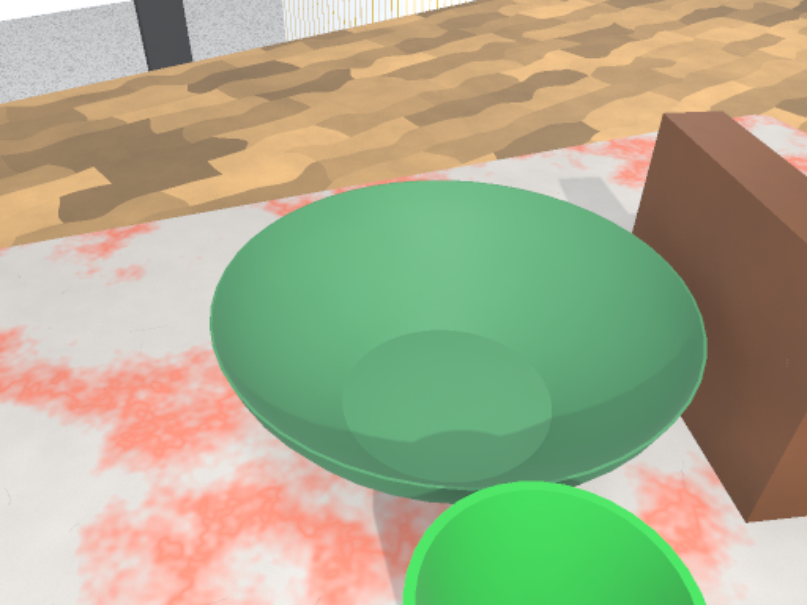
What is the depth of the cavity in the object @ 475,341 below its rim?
62 mm

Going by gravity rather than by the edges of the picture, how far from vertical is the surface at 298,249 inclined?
31 deg

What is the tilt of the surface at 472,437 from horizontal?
0 deg

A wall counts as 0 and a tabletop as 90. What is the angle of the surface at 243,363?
34 deg

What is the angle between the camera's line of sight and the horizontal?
38 deg

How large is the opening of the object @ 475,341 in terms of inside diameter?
198 mm

